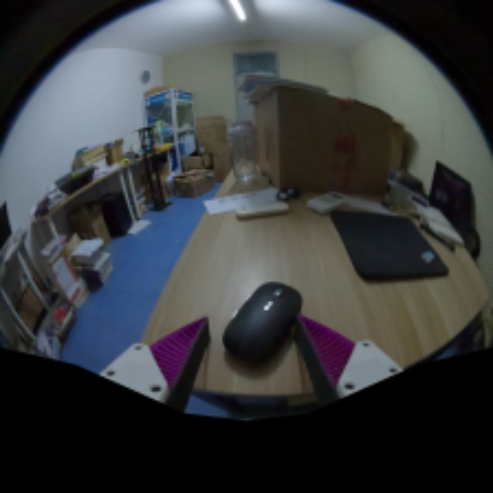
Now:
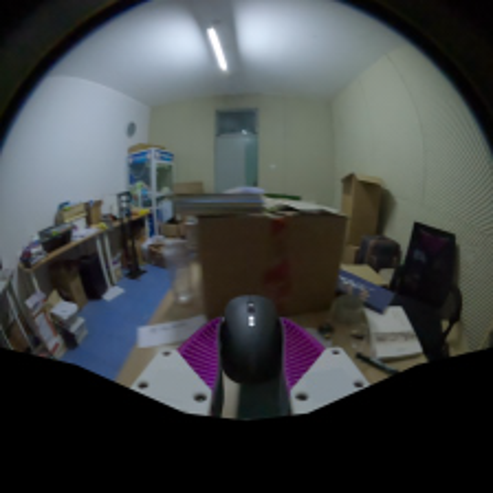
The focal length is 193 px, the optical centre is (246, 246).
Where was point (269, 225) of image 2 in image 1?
[338, 105]
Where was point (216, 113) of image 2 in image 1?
[234, 55]
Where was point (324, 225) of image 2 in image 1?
[377, 115]
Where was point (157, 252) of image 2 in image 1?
[183, 182]
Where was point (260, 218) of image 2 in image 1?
[331, 97]
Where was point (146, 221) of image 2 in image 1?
[168, 156]
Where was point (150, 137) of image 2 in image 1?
[165, 82]
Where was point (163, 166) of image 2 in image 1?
[183, 104]
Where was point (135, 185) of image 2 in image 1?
[154, 125]
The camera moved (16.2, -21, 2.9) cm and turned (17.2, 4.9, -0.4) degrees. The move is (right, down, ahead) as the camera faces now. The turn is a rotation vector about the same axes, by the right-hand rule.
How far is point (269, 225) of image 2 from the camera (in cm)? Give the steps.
In image 1: (338, 105)
Lens distortion: too large to triangulate
Depth by eye: about 45.4 cm
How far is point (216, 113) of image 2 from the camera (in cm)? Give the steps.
In image 1: (234, 55)
Lens distortion: too large to triangulate
Depth by eye: about 320.6 cm
